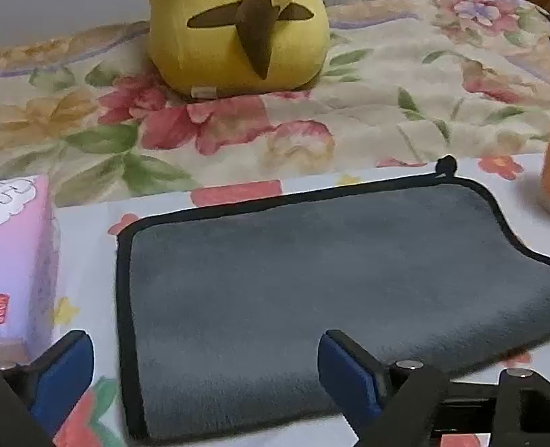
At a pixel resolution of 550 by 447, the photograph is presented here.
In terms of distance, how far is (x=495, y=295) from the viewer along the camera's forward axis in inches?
11.88

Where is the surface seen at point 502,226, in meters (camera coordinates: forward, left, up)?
(0.376, -0.184, -0.003)

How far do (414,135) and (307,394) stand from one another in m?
0.369

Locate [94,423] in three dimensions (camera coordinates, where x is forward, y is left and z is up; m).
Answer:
(0.242, 0.094, -0.109)

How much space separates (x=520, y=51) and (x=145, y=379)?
0.871 meters

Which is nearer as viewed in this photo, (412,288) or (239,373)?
(239,373)

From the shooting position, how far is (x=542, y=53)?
808 millimetres

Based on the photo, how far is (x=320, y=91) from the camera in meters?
0.615

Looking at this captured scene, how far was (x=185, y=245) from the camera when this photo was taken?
34.7 centimetres

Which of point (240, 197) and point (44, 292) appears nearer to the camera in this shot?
point (44, 292)

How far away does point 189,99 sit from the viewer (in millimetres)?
600

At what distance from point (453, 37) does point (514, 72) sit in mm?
142

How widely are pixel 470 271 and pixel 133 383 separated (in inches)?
9.05

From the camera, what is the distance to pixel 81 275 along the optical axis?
0.333m

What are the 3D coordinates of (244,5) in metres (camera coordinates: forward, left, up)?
(0.515, 0.029, 0.239)

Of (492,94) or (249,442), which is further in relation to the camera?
(492,94)

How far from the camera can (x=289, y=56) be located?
1.881ft

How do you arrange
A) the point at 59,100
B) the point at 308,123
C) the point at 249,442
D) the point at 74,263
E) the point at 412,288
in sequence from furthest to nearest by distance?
1. the point at 59,100
2. the point at 308,123
3. the point at 74,263
4. the point at 412,288
5. the point at 249,442

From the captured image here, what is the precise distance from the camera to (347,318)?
0.291m

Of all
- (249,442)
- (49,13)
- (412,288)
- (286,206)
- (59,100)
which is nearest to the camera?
(249,442)

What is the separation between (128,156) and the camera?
0.492 meters

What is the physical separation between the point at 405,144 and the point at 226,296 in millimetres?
307

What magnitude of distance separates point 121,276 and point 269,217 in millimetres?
120
